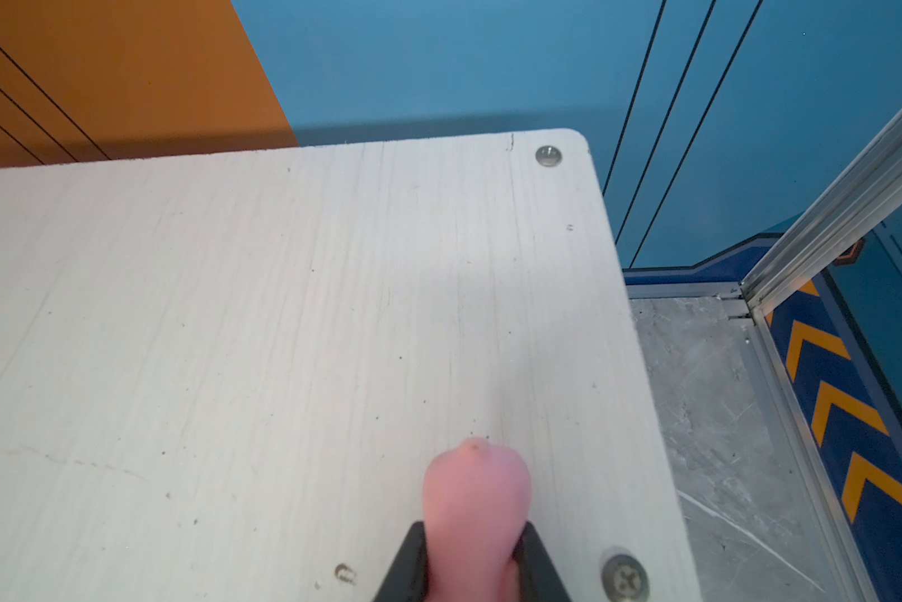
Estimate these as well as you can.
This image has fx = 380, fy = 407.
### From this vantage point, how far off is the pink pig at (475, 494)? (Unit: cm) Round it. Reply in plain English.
Estimated at 9 centimeters.

